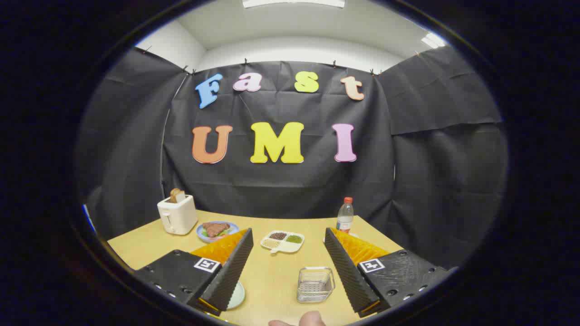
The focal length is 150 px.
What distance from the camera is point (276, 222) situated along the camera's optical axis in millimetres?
731

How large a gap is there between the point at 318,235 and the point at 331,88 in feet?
3.97

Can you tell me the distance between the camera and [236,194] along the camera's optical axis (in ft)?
3.00

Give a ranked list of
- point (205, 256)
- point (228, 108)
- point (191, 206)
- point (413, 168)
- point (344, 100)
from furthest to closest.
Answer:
point (344, 100), point (228, 108), point (413, 168), point (191, 206), point (205, 256)

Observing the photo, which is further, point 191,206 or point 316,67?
point 316,67

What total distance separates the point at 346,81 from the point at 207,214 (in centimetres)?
160.2

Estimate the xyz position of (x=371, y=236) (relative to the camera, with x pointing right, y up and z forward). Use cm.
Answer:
(34.4, -35.6, 50.7)

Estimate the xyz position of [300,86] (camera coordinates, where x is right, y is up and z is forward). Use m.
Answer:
(0.048, 0.731, 1.007)

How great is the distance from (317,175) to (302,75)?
3.191 ft

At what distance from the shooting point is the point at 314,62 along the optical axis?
1.05 metres

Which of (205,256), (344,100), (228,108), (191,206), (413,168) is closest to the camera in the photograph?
(205,256)

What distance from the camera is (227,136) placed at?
3.055 ft

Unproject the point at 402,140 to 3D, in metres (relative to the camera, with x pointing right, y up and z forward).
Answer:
(0.817, 0.226, 0.864)

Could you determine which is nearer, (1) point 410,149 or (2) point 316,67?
(1) point 410,149

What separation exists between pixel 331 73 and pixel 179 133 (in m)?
1.44

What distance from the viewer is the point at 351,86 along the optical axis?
1030 mm

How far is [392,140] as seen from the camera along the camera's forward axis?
3.145 feet

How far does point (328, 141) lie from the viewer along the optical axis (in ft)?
3.25

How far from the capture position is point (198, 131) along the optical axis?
890 mm

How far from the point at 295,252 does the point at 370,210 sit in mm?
760

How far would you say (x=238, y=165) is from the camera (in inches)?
36.63

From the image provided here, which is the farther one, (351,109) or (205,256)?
(351,109)

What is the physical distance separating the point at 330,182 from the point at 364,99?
0.85 m
